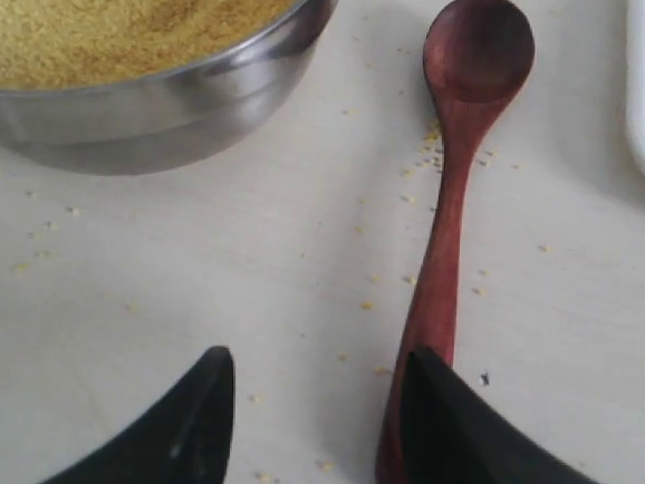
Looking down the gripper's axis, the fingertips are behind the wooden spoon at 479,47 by 12.3 centimetres.
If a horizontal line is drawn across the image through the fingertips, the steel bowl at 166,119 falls above it.
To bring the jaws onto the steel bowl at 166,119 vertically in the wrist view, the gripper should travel 5.2 centimetres up.
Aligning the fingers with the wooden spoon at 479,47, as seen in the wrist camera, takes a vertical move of 6.7 centimetres up.
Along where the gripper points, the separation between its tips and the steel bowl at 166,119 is 3.6 centimetres.
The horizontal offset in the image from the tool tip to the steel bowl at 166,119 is 3.8 centimetres to the left.
